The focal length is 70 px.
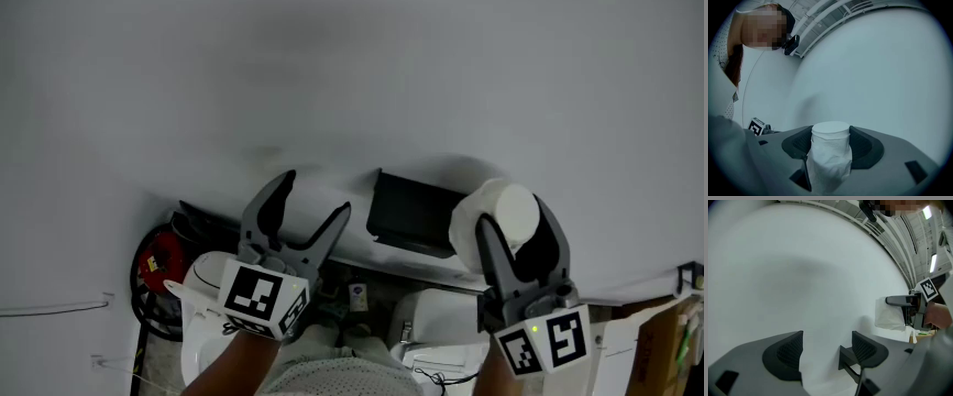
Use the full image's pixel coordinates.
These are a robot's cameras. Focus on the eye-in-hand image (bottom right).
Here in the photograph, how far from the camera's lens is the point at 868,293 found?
270mm

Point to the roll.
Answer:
(890, 315)

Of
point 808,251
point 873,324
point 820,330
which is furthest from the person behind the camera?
point 873,324

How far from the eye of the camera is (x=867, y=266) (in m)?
0.335

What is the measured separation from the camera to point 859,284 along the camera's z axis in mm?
258

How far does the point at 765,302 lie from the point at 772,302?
0.017m

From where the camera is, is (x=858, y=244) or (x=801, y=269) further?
(x=858, y=244)

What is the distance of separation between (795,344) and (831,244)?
1.178ft

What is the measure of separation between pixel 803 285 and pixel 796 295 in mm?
33

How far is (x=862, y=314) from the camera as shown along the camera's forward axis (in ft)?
0.731

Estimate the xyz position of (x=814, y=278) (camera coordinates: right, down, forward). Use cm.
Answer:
(-4.4, -5.4, 17.9)

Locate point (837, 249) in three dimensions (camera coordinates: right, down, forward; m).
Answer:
(0.033, -0.215, 0.260)

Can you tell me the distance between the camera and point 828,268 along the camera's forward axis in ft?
0.689

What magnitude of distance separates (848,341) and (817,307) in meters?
0.140

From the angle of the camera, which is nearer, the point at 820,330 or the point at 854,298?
the point at 820,330

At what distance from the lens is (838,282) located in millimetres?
212

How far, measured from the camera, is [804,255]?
7.27 inches

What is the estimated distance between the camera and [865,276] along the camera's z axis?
0.294 metres
